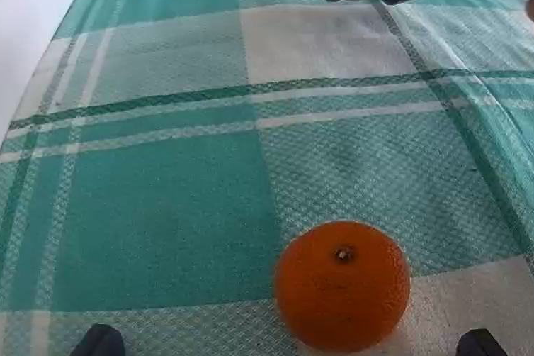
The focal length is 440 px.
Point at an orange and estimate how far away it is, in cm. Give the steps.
Location: (342, 286)
Edges: (273, 287), (410, 287)
Size in the image = 410 - 273 = 137 px
True size ~ 3.4 cm
Depth = focal length * true size / size in the image = 440 * 3.4 / 137 = 10.9 cm
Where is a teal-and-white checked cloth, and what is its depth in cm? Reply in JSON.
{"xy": [165, 203], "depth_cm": 14.5}
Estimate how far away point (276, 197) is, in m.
0.146
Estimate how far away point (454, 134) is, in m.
0.165
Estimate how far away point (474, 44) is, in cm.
21.1
